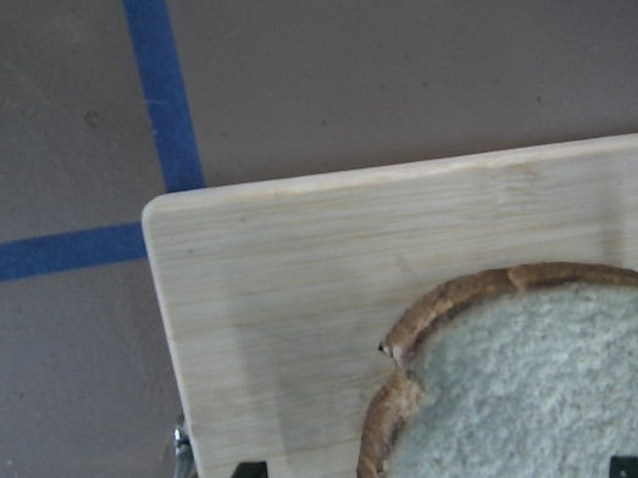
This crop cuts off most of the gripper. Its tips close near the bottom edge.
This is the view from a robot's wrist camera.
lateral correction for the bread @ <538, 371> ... right
